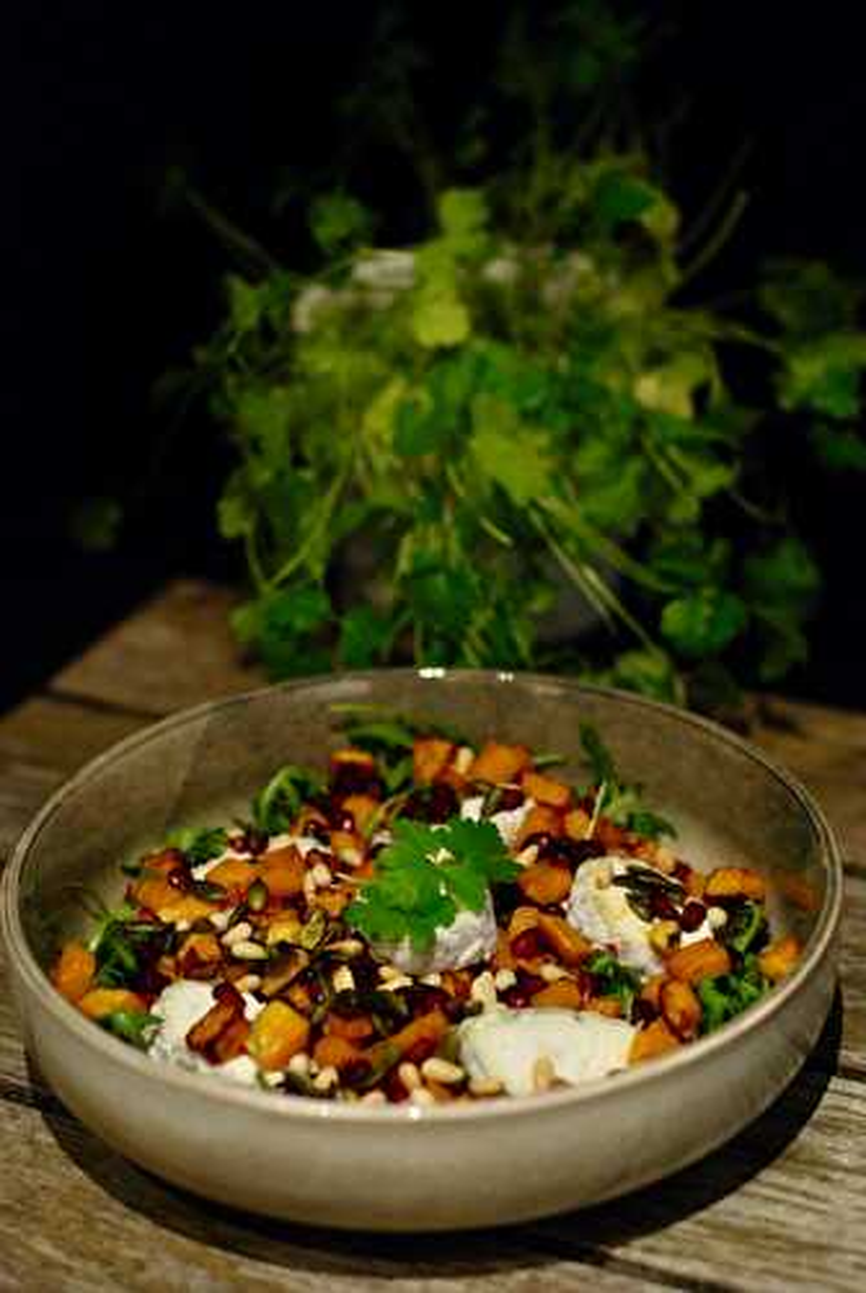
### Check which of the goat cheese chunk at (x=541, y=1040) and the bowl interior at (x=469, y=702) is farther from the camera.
The bowl interior is more distant.

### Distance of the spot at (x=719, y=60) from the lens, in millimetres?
Approximately 936 mm.

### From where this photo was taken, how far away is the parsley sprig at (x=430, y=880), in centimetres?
Estimated at 62.5 cm.

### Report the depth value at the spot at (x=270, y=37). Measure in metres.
About 1.018 m from the camera.

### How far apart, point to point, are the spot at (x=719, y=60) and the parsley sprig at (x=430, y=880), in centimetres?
Somewhere around 43.6 cm.

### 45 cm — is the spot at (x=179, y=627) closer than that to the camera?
No

